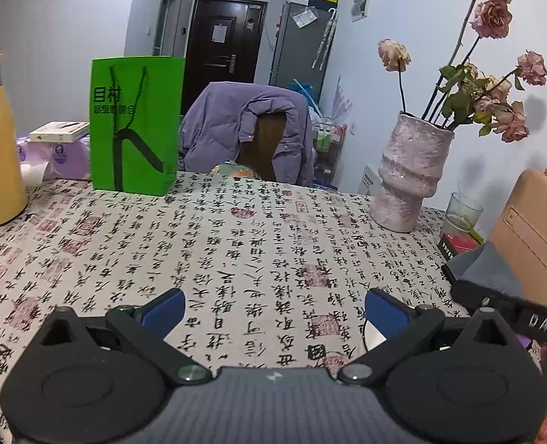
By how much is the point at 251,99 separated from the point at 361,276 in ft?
3.129

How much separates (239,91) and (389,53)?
2.622 ft

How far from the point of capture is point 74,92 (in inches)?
84.24

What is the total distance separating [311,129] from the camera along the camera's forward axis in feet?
3.982

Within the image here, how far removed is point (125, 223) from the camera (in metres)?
0.444

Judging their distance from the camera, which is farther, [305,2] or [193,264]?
[305,2]

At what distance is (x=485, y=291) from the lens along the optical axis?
348 millimetres

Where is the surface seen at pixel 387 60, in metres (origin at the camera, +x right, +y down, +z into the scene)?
(0.228, -0.324, 0.467)

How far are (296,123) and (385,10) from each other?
117.1 centimetres

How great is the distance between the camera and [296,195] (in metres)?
0.647

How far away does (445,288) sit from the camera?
42.4 centimetres

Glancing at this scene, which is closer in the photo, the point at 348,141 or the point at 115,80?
the point at 115,80

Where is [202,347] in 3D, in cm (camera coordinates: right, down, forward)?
(-7.8, 13.7, 28.1)

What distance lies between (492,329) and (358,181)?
5.627ft

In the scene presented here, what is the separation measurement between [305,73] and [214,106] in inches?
80.88

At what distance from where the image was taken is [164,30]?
2.990 meters

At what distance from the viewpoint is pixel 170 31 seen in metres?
3.192

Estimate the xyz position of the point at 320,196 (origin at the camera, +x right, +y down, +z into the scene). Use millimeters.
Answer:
(113, -61, 671)

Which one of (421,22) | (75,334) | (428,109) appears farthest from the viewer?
(421,22)

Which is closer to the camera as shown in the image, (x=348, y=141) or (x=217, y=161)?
(x=217, y=161)

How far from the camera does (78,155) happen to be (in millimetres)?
508

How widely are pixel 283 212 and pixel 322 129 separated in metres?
1.521

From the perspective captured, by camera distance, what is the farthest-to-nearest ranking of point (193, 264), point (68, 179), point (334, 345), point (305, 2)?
point (305, 2)
point (68, 179)
point (193, 264)
point (334, 345)
